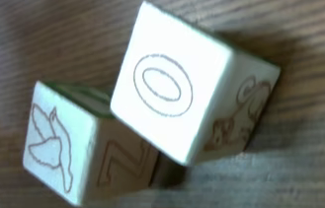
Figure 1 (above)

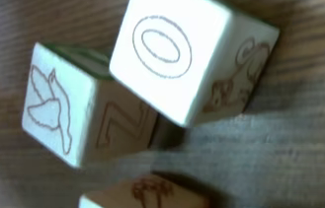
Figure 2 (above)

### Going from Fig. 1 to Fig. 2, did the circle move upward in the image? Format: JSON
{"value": "yes"}

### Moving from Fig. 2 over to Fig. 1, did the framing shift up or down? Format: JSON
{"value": "up"}

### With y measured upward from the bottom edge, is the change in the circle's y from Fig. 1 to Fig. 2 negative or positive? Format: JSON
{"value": "positive"}

